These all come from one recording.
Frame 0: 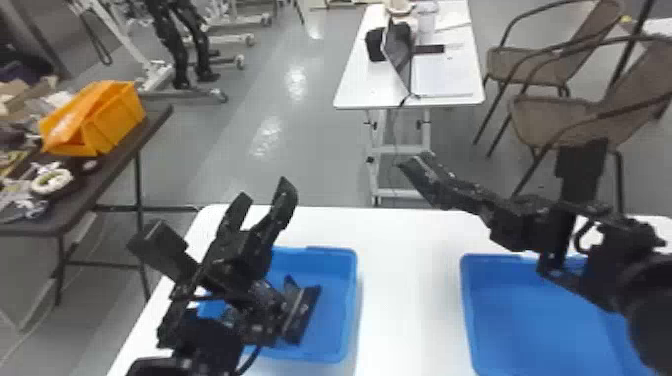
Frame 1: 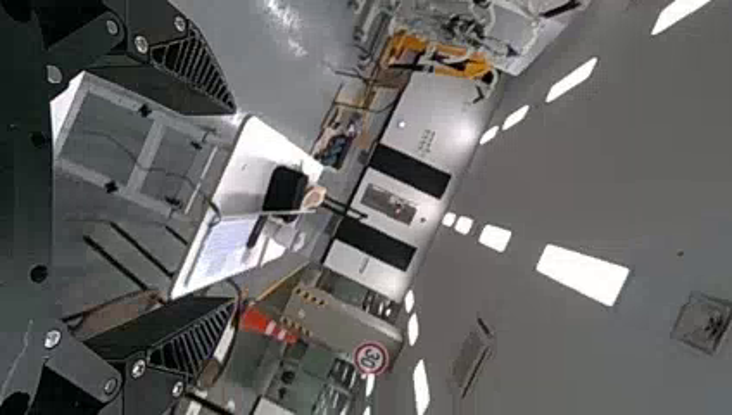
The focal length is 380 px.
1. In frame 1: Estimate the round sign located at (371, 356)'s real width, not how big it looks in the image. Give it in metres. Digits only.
0.42
